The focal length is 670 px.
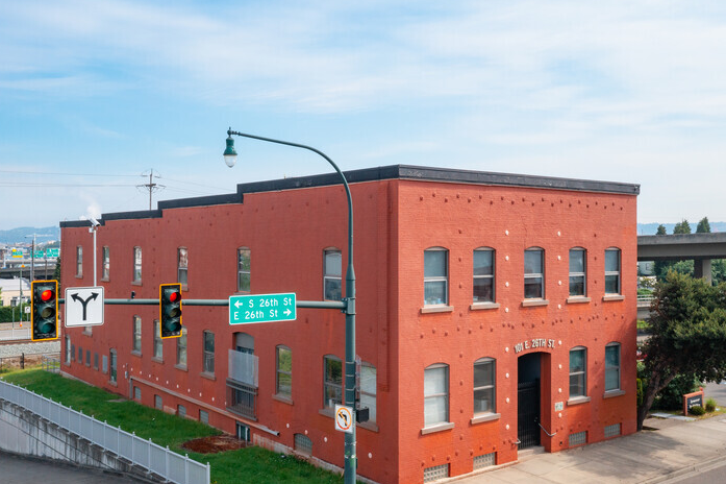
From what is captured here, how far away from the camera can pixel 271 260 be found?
958 inches

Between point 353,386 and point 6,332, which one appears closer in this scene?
point 353,386

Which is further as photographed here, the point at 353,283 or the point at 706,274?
the point at 706,274

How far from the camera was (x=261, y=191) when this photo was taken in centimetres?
2479

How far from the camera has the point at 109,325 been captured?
119 ft

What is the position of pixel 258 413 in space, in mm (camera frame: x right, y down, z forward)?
(-3885, 6382, 24761)

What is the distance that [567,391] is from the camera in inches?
921

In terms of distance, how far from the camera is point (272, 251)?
24.2 metres

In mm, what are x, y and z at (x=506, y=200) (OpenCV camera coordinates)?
(4630, -1327, 21954)

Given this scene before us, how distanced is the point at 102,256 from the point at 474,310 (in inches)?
984

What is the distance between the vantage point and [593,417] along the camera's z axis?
24.3 meters

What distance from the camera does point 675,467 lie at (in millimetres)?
21352

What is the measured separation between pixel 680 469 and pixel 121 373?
86.8 feet

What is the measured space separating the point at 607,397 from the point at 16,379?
1427 inches

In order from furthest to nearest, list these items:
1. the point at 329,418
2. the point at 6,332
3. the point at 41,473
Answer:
the point at 6,332
the point at 41,473
the point at 329,418

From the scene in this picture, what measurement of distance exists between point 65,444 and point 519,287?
1973cm

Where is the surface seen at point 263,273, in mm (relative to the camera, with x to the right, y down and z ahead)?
(-3733, 1187, 24801)

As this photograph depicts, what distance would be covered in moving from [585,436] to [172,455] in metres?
14.3

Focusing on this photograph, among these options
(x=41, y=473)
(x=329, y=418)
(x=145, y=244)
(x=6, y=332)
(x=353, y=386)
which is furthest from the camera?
(x=6, y=332)

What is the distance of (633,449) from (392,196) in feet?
41.5

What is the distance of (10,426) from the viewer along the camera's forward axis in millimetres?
34616

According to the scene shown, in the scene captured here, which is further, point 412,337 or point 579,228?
point 579,228

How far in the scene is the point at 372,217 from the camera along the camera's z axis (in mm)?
19779
